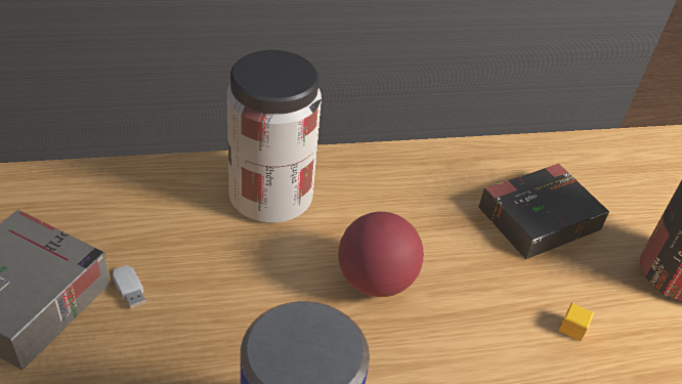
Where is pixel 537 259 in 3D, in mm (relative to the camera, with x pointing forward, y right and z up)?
(647, 168, -58)

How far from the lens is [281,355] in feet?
1.39

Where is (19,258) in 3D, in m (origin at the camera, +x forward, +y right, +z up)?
(0.551, -0.233, -0.048)

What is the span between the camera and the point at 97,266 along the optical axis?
56.2cm

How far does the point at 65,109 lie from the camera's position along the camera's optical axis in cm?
96.4

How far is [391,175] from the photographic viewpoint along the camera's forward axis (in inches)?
27.91

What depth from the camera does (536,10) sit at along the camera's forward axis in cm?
99.9

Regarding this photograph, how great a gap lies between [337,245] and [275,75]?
6.01 inches

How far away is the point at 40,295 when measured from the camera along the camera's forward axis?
20.83 inches

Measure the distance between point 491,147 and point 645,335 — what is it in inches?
9.45

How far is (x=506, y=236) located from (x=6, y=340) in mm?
403

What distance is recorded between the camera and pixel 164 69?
37.48 inches

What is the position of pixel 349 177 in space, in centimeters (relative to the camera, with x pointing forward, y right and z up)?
(70.2, 0.8, 1.3)

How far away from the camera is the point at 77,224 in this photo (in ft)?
2.06

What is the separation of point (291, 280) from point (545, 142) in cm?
31.7

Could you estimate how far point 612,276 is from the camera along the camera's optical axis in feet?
2.10
